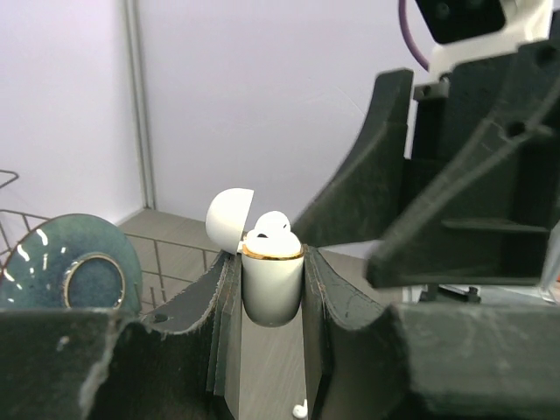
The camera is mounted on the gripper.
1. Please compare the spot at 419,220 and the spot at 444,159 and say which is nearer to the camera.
spot at 419,220
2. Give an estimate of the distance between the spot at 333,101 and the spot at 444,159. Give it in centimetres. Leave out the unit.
60.8
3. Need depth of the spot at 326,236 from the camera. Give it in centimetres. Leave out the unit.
17.9
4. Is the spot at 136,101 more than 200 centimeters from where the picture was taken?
no
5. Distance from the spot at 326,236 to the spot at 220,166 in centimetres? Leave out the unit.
75.3
